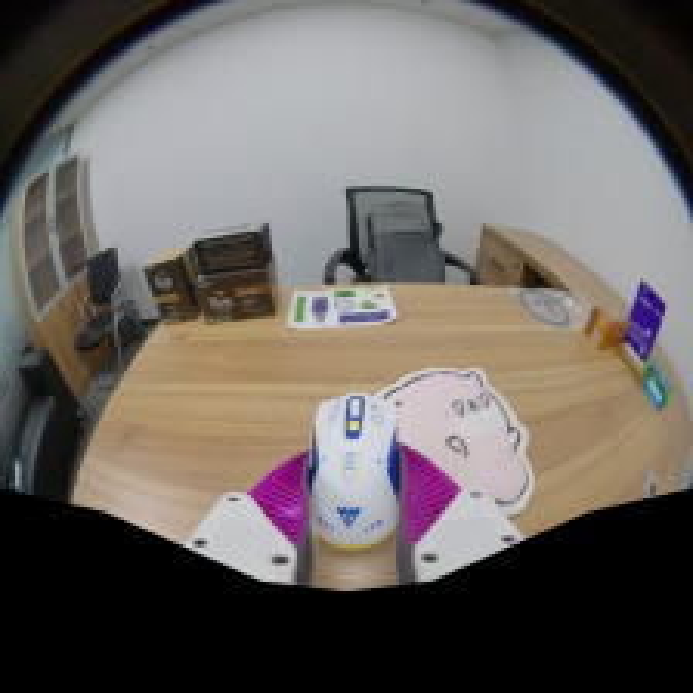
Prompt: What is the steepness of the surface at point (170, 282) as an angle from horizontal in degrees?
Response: about 89°

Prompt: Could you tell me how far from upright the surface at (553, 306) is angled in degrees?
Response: about 90°

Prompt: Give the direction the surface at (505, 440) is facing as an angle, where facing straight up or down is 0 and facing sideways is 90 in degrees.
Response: about 10°

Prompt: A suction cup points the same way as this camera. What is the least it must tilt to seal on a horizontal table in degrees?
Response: about 51°

